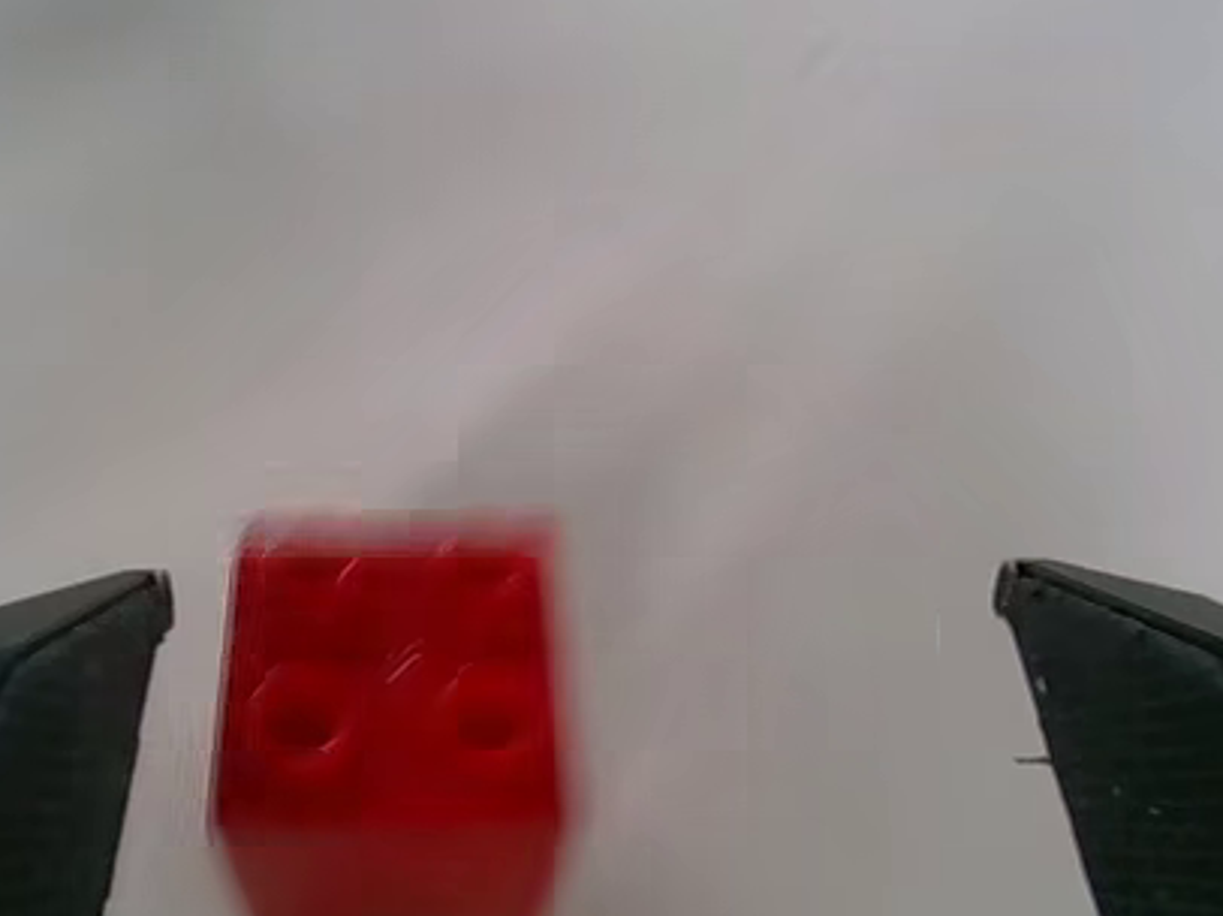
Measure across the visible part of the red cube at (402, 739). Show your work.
Physical span ≈ 3.0 cm
Edge pixels: (217, 741), (560, 738)
Span in pixels = √((560 − 217)² + (741 − 738)²) = 343 px
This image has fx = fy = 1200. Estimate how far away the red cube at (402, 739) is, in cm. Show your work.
Depth = focal length × physical span ÷ span in pixels = 1200 × 3.0 ÷ 343 = 10.5 cm
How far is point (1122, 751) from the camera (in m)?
0.08
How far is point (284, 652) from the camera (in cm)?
10.9
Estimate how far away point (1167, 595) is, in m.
0.09
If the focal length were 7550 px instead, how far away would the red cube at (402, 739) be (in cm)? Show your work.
Depth = focal length × physical span ÷ span in pixels = 7550 × 3.0 ÷ 343 = 66.0 cm
